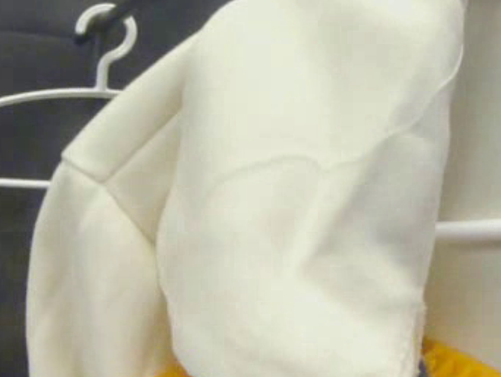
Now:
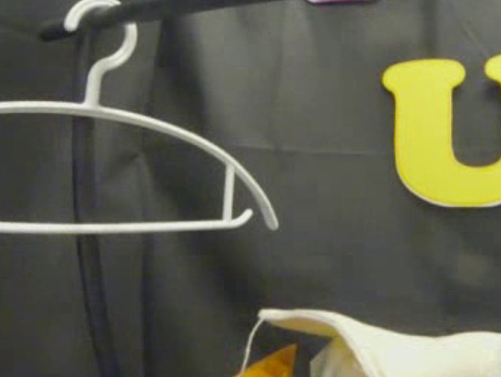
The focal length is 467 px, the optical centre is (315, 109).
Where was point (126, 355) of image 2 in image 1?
hidden
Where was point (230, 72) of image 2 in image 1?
hidden
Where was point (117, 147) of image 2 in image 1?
hidden
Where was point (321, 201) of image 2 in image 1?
hidden
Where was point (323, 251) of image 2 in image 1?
hidden
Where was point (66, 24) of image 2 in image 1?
[77, 29]
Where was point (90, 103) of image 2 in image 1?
[97, 88]
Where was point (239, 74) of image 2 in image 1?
hidden
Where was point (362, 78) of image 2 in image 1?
hidden
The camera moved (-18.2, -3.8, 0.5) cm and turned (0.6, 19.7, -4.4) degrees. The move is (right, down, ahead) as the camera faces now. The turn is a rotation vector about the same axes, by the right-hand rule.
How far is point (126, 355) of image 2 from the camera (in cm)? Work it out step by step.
Match in image 1: hidden, so can't triangulate
Depth by eye ≈ 75.8 cm
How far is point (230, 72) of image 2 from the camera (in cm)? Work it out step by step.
Match in image 1: hidden, so can't triangulate
Depth by eye ≈ 101.2 cm
